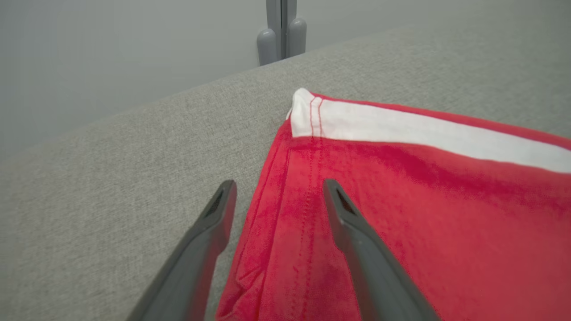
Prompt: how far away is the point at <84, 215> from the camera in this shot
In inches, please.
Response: Close to 4.8 in.

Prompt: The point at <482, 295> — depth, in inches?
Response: Looks like 3.5 in.

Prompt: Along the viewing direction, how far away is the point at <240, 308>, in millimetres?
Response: The camera is 88 mm from the point at <240, 308>.

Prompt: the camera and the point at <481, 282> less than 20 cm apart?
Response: Yes

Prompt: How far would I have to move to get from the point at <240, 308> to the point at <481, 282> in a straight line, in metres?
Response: It comes to 0.103 m.

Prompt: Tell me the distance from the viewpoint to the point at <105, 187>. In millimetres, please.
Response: Approximately 132 mm.

